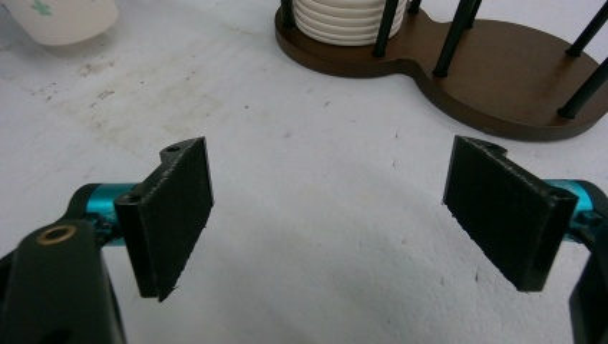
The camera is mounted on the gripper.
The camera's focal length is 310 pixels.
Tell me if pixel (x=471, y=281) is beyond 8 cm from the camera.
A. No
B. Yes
B. Yes
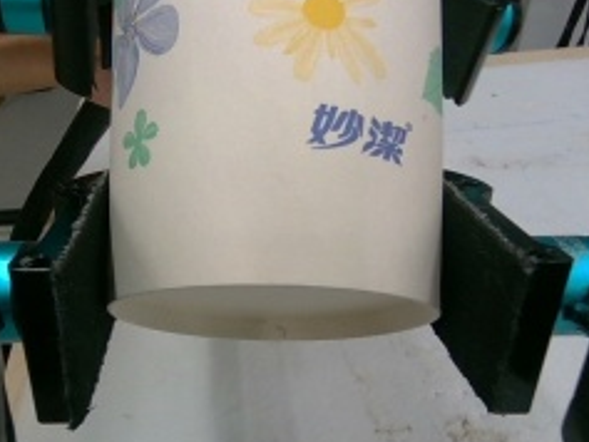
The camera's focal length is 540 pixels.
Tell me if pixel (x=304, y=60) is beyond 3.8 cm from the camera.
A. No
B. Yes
B. Yes
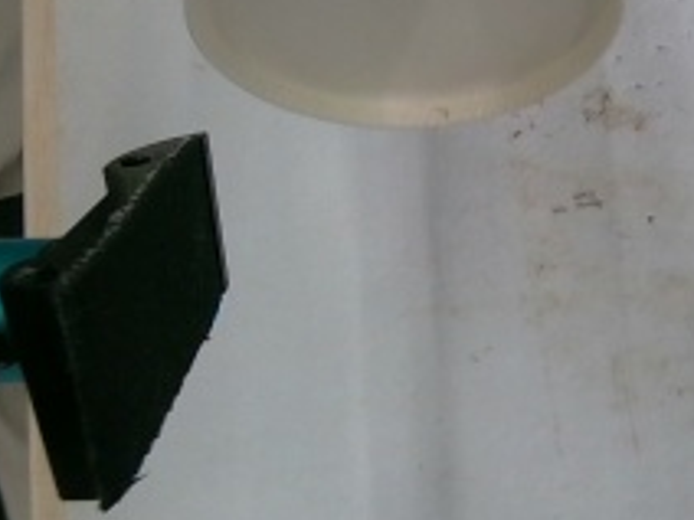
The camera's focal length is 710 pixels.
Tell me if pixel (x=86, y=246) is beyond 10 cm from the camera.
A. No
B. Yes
A. No
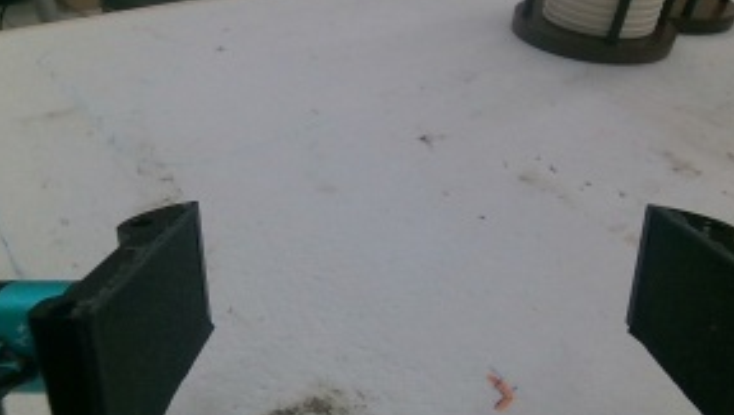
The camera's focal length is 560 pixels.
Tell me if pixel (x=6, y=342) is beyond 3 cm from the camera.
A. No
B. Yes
B. Yes
